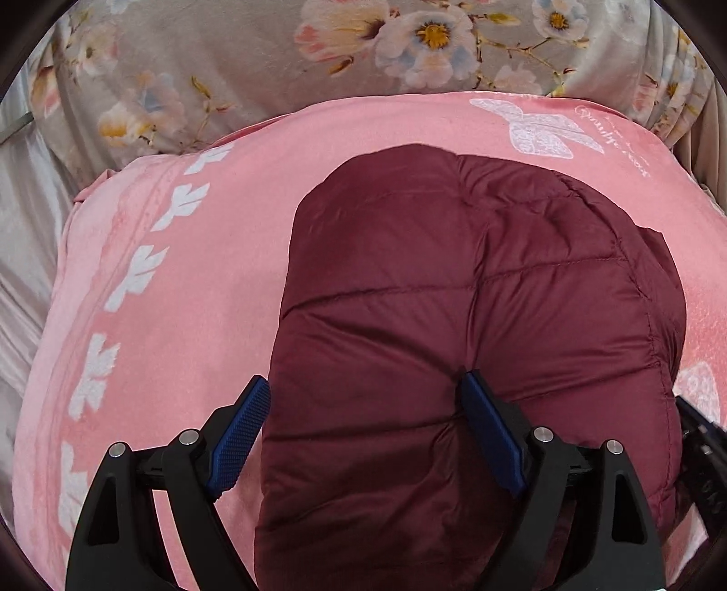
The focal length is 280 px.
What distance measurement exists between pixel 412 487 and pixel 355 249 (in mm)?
104

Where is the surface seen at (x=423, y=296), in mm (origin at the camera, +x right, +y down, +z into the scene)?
(25, -4, 119)

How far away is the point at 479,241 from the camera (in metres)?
0.13

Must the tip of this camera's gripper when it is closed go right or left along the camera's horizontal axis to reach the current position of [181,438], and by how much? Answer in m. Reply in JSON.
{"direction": "left", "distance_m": 0.055}

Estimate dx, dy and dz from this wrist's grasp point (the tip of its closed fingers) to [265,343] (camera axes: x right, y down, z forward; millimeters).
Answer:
(-71, -8, 59)

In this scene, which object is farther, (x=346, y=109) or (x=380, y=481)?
(x=346, y=109)

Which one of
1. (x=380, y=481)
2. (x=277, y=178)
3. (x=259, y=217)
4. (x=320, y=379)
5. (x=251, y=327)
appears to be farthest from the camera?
(x=277, y=178)

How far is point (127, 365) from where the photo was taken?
0.20 meters

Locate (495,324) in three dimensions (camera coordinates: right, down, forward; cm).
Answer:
(5.8, 0.9, 11.4)

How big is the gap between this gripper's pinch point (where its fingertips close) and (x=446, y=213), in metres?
0.09

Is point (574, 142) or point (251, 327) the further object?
point (574, 142)

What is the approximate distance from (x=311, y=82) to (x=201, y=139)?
0.29m

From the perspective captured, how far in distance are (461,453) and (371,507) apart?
4.0 cm

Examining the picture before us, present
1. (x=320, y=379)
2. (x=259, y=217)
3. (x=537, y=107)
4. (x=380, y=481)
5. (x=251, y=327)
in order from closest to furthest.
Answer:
(x=380, y=481), (x=320, y=379), (x=251, y=327), (x=259, y=217), (x=537, y=107)

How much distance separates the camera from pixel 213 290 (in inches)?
9.24

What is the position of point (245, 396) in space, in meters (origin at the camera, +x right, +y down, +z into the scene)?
(-0.044, 0.034, 0.094)

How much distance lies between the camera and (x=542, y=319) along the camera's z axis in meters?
0.11

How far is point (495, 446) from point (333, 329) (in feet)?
0.26

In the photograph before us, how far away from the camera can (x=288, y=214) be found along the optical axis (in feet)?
0.95

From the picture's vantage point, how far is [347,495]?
0.09m

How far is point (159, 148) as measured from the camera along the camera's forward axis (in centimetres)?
47.2

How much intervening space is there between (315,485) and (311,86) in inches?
24.21

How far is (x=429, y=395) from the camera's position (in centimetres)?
10.6

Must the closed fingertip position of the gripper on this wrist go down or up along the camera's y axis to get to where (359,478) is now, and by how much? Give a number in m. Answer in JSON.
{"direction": "down", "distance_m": 0.029}

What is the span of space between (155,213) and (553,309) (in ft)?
1.78

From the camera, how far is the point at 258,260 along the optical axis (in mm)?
248

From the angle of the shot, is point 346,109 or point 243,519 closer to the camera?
point 243,519
